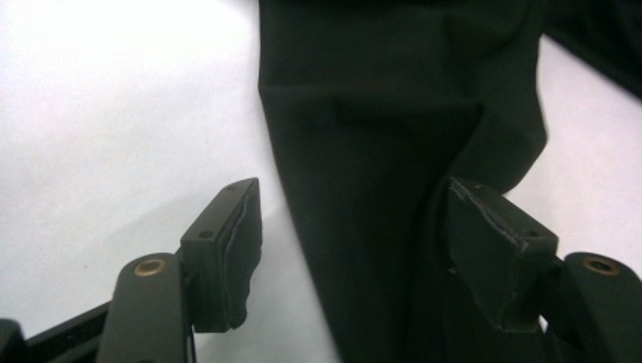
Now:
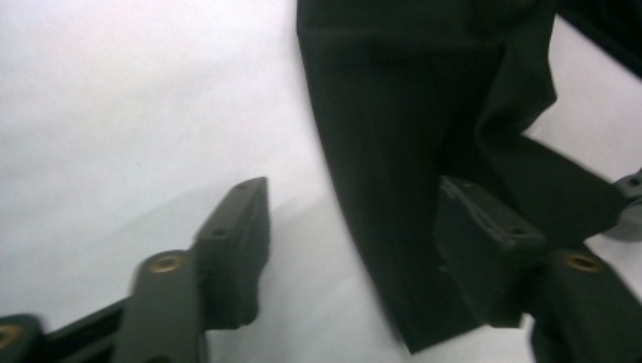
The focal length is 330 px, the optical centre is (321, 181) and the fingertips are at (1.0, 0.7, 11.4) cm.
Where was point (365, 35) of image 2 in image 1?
[329, 93]
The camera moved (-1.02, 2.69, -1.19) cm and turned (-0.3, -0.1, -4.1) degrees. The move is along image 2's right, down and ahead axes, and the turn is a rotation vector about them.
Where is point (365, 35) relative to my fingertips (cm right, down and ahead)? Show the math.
In image 1: (329, 93)
Lens distortion: small
Without the rotation = (329, 93) rotated by (0.3, 0.1, 4.1) degrees = (336, 92)
Disparity in y = 92 - 35 = 57 px
Pixels from centre = 92 - 181 = -89 px
Depth = (focal length * move down - pixels from centre * move ahead) / disparity = (330 * 2.69 - (-89) * (-1.19)) / 57 = (887.7 - 105.91) / 57 = 781.79 / 57 = 13.7 cm
Right of the camera = (x - centre x) * depth / focal length = (365 - 321) * 13.7 / 330 = 1.8 cm
Down from the camera = (y - centre y) * depth / focal length = (35 - 181) * 13.7 / 330 = -6.1 cm
From the fingertips = (right, down, depth) - fingertips = (1.8, -6.1, 13.7) - (1.0, 0.7, 11.4) = (0.8, -6.8, 2.3) cm
Between the fingers? no
